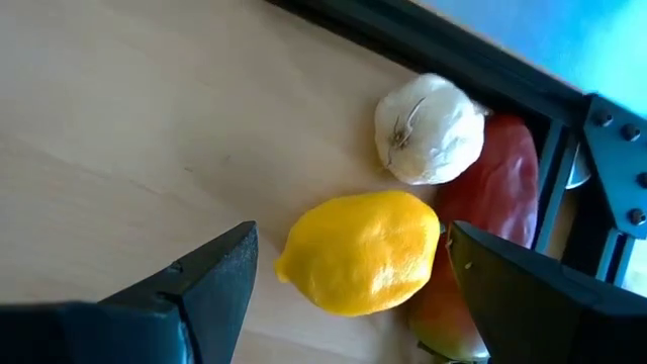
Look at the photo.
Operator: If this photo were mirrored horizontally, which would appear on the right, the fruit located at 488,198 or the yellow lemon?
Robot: The yellow lemon
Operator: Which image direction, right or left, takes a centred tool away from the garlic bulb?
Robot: Left
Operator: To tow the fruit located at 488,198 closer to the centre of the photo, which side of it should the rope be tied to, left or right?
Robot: Left
